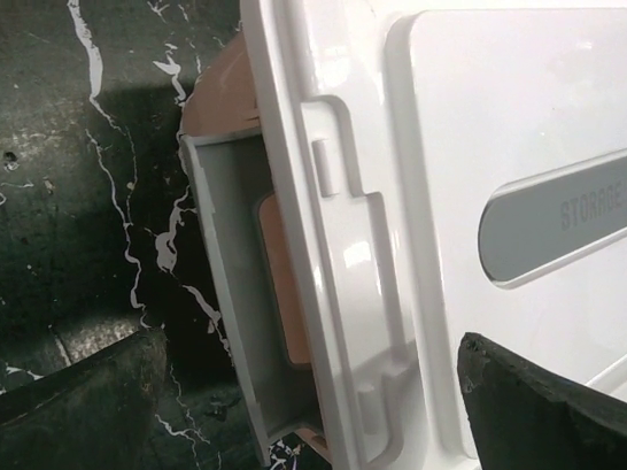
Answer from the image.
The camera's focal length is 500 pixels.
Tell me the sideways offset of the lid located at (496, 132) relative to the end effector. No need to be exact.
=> 6 cm right
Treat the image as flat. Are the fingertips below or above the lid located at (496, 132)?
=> below
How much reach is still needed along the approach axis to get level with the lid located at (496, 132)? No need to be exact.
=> approximately 6 cm
